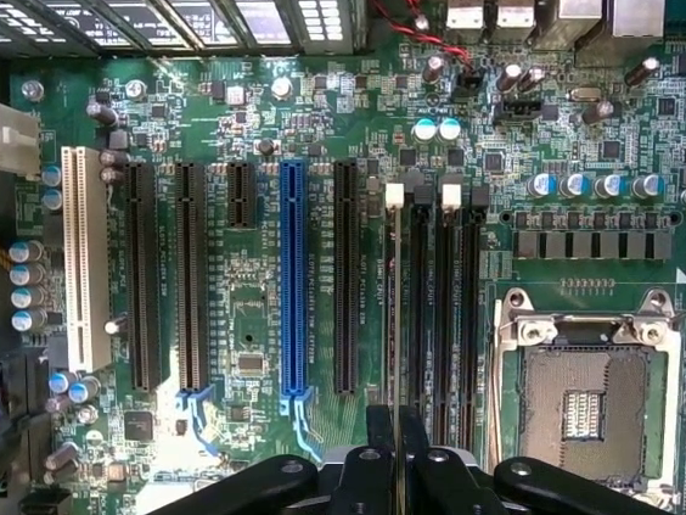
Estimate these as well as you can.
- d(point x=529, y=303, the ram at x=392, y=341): 5.6 centimeters
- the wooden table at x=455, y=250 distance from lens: wooden table not found
